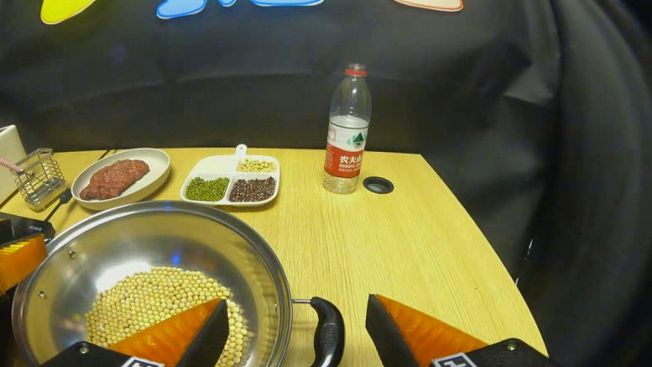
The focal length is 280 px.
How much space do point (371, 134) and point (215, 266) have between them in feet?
1.469

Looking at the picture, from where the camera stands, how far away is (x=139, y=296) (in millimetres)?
204

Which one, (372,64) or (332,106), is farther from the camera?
(372,64)

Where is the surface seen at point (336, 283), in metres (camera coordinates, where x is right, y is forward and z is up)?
(0.014, 0.278, -0.124)

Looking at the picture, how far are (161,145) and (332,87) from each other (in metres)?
0.430

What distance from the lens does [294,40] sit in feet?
1.508

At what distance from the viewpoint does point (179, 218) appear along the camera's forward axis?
257 millimetres

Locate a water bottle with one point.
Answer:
(346, 132)

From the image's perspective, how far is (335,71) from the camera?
49.9cm

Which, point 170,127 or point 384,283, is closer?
point 384,283

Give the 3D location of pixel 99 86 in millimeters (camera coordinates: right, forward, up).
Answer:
(-539, 443, 283)

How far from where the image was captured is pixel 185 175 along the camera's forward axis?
1.506 feet

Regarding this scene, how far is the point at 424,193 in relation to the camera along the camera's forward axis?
1.509ft

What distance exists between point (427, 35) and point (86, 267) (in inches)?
27.65

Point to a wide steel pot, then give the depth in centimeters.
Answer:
[132, 246], 24.0 centimeters

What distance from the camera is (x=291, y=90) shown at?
0.518m

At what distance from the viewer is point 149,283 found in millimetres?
223

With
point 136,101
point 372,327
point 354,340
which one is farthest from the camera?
point 136,101

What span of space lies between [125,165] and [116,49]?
0.325m
